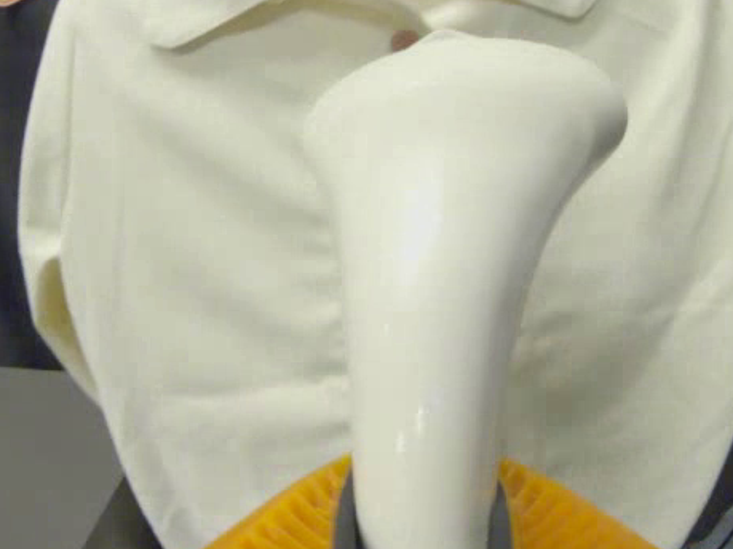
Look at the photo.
- The spot at (256, 334) and the cream polo shirt at (195, 238): distance?
- Estimated: 6.2 cm.
- How far is the cream polo shirt at (195, 238) from where the picture was taken?
- The cream polo shirt at (195, 238) sits about 24.5 cm away.
- Give me the direct distance from the spot at (110, 270) to the spot at (673, 80).
- They're about 30.1 cm apart.
- How much distance separates the camera from the spot at (110, 270)?
- Looks like 25.3 cm.
- What's the depth to the spot at (673, 80)?
- The depth is 19.8 cm.
